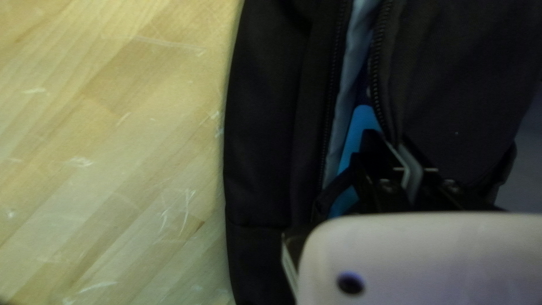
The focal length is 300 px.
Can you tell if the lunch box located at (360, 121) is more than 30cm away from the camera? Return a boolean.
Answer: false
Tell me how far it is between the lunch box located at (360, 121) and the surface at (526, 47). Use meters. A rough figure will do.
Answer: 0.15m
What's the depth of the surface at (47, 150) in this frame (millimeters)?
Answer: 156mm
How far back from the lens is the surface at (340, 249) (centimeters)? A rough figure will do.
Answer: 8cm
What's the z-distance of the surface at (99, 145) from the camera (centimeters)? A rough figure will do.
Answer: 17cm
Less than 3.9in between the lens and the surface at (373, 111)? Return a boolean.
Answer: false
